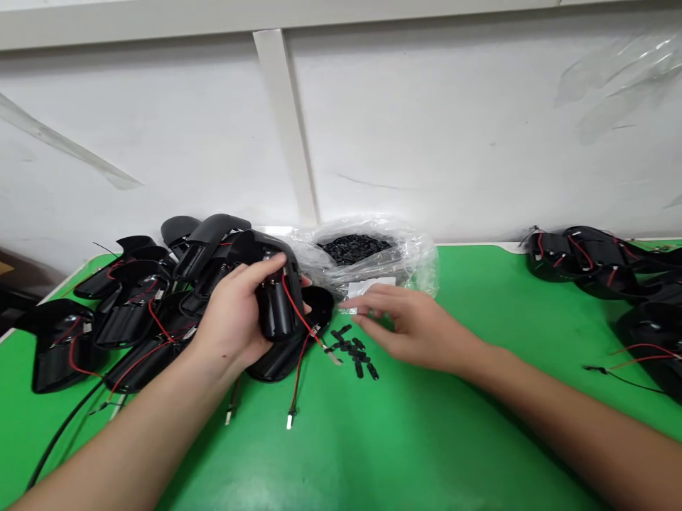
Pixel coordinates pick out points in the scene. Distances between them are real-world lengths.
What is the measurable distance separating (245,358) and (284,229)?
9.77 inches

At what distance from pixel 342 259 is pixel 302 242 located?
70 millimetres

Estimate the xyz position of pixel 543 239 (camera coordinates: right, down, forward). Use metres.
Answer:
(0.333, -0.036, 0.373)

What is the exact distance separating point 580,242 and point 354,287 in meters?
0.384

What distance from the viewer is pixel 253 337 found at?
0.188 metres

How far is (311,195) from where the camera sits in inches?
13.01

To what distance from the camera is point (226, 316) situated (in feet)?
0.557

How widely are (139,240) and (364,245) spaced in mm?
369

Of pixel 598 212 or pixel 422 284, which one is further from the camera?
pixel 598 212

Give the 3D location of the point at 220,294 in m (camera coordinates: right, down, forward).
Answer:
(-0.095, 0.041, 0.175)

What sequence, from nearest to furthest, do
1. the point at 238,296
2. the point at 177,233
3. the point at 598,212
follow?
the point at 238,296 → the point at 177,233 → the point at 598,212

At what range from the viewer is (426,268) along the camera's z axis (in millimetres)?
327

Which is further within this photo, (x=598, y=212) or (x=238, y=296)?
(x=598, y=212)

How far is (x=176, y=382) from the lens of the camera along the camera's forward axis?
0.161m

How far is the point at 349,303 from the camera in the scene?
248 millimetres

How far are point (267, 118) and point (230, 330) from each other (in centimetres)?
27.7

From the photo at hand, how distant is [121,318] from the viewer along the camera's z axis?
0.266m

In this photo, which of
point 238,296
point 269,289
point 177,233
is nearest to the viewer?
point 238,296

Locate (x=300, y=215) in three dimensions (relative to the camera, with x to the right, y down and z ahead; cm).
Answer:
(-6.5, -8.5, 35.9)

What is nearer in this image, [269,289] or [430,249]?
[269,289]

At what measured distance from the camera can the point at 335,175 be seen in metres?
0.317

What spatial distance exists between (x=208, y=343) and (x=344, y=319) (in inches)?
6.54

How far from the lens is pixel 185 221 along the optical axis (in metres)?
0.328
